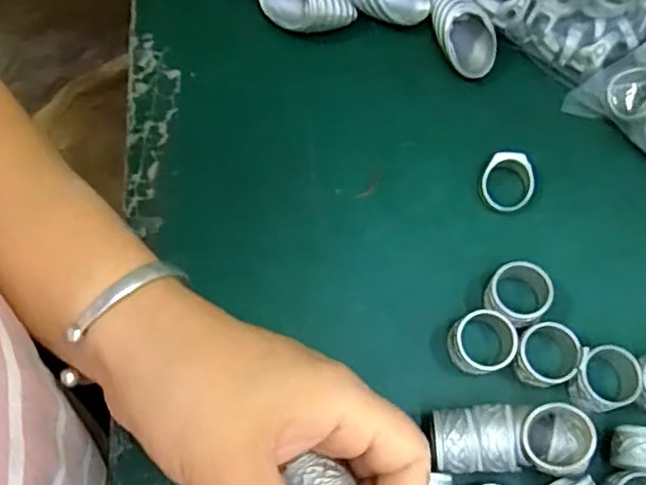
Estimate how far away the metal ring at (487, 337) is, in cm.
29.9
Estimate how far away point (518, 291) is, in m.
0.295
